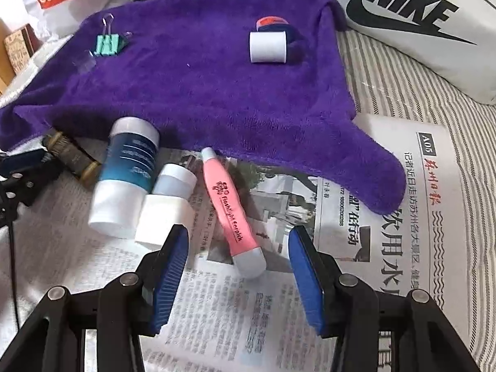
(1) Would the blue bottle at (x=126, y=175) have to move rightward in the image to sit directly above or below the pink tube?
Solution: Yes.
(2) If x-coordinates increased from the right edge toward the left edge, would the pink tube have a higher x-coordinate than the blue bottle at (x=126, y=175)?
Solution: No.
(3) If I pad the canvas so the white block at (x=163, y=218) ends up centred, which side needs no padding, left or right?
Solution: Right.
